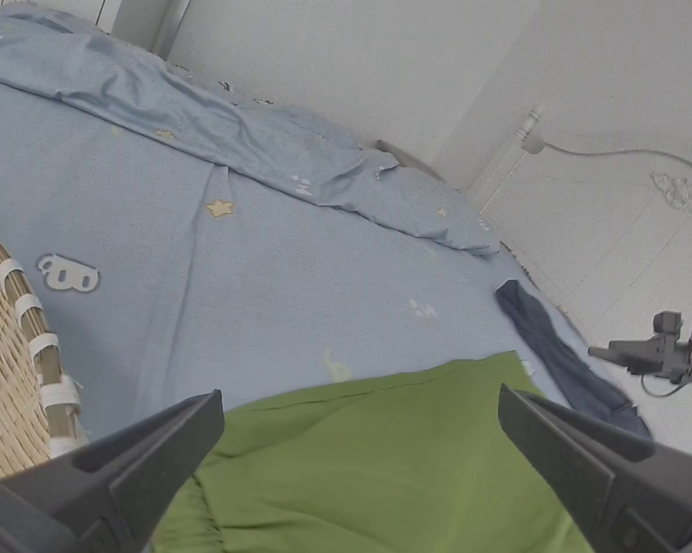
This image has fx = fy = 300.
If you measured straight from the surface at (451, 516) to the surface at (123, 106) with a ruler, what would you get? Tell me briefly.
Answer: Roughly 24.5 inches.
What distance is the surface at (303, 161) from the camera at? Tell me briefly.
Answer: 19.6 inches.
Is distance camera to the surface at (526, 369) smaller than 13 inches? True or false?
Answer: False
